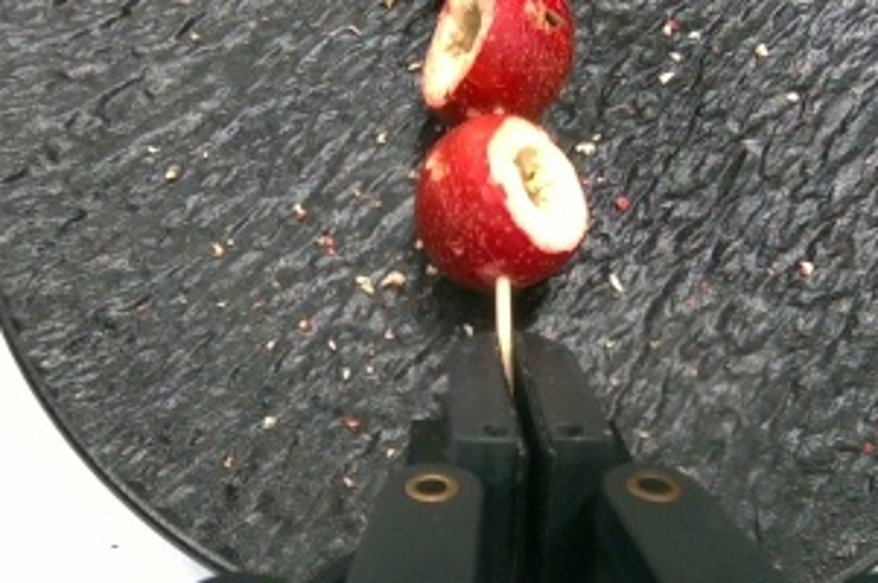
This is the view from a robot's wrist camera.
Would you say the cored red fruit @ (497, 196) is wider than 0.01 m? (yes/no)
yes
